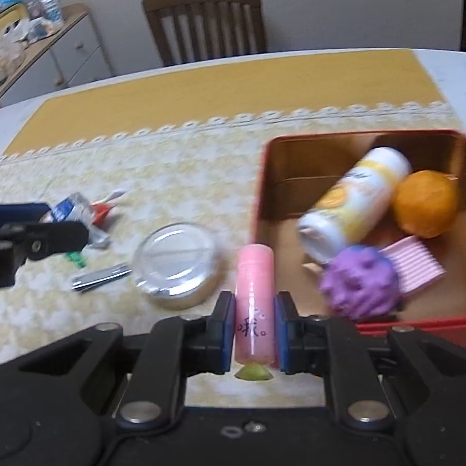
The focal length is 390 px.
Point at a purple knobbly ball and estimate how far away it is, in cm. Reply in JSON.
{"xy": [361, 283], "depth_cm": 23.3}
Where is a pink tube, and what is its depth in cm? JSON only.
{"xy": [254, 279], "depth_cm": 14.5}
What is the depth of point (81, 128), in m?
0.54
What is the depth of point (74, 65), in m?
1.06
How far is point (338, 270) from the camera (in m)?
0.24
